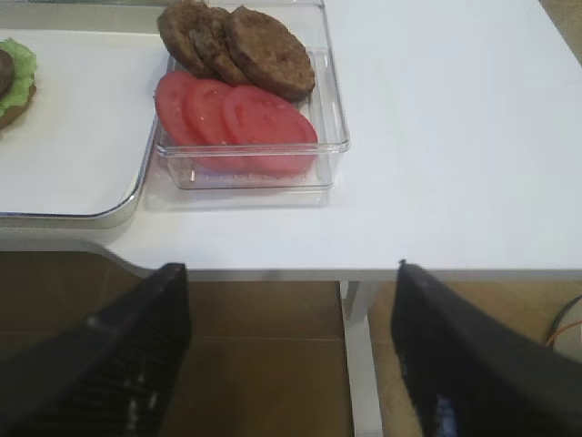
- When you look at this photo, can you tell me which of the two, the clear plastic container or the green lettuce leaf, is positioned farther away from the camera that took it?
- The clear plastic container.
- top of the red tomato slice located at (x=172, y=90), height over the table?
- Roughly 0.06m.
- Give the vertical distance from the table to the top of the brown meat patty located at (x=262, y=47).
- Roughly 0.06m.
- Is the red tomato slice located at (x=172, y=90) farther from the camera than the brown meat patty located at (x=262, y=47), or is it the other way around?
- The brown meat patty.
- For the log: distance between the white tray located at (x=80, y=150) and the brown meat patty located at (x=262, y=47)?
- Roughly 0.17m.
